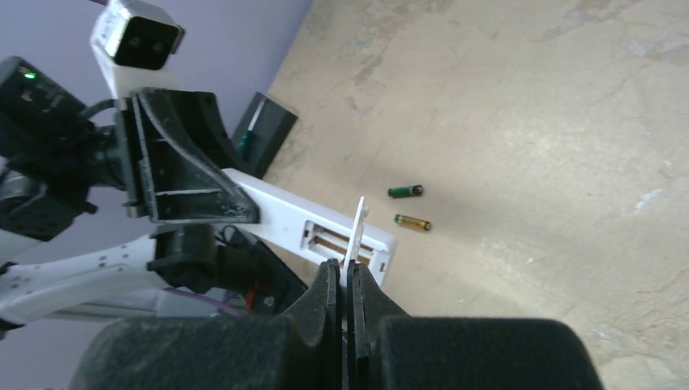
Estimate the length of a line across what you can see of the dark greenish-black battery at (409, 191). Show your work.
Real size ≈ 4.3 cm
Opposite edges: (387, 193), (423, 190)
Size in the image = √((423 - 387)² + (193 - 190)²) = 36 px
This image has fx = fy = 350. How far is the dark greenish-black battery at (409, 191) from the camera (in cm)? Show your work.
Distance from the camera = focal length · real size / size in the image = 350 · 4.3 / 36 = 41.8 cm
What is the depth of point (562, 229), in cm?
28.7
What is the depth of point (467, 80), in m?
0.400
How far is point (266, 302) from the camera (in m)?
0.507
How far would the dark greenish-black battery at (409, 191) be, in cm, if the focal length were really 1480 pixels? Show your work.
Distance from the camera = focal length · real size / size in the image = 1480 · 4.3 / 36 = 176.8 cm
